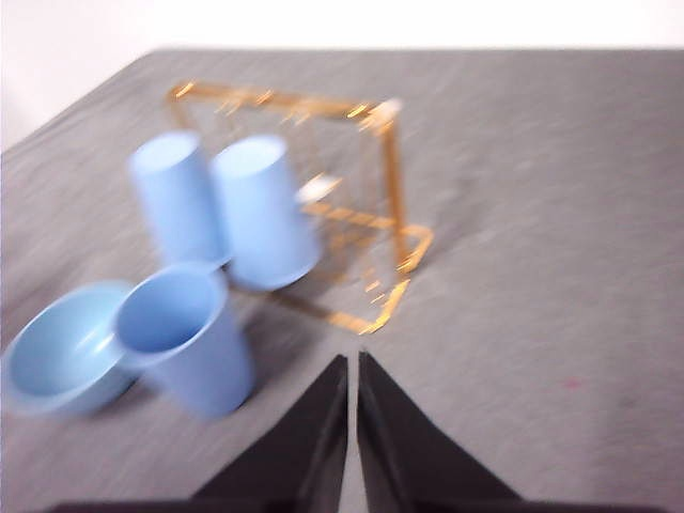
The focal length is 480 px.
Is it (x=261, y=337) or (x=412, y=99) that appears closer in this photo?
(x=261, y=337)

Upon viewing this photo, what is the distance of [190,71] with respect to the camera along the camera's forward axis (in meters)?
0.909

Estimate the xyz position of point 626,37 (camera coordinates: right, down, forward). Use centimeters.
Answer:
(36.7, -28.9, 64.2)

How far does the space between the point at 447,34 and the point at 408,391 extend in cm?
58.5

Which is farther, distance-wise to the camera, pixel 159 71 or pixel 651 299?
pixel 159 71

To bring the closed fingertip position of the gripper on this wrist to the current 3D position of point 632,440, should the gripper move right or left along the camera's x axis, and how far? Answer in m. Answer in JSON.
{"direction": "right", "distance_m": 0.185}

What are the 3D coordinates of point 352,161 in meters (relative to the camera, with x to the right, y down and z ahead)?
(0.002, -0.118, 0.607)

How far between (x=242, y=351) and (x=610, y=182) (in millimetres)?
392

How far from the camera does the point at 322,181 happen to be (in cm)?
34.7

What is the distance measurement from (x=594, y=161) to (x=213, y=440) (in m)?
0.459

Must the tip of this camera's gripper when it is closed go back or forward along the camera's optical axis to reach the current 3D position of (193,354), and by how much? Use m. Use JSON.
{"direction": "forward", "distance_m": 0.197}

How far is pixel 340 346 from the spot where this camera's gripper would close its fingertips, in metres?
0.298

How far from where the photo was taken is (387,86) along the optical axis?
2.344 feet

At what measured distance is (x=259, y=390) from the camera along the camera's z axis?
15.89 inches

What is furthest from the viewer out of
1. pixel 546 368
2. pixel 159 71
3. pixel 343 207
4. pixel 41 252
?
pixel 159 71

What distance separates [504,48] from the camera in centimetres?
71.7

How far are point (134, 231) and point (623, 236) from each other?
53.5 cm

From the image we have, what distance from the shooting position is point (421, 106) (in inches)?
25.93

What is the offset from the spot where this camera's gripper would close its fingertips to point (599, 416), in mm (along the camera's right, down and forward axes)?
(170, 82, 211)

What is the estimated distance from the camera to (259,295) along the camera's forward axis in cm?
47.7

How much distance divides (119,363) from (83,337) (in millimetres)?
98

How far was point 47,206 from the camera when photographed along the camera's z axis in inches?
26.54

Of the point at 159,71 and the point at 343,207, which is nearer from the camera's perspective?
the point at 343,207

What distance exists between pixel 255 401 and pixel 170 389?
76 mm

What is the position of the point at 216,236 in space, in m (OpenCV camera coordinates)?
(-0.123, -0.017, 0.442)

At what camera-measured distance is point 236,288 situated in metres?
0.491

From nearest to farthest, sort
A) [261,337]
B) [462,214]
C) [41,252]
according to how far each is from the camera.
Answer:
[261,337]
[462,214]
[41,252]
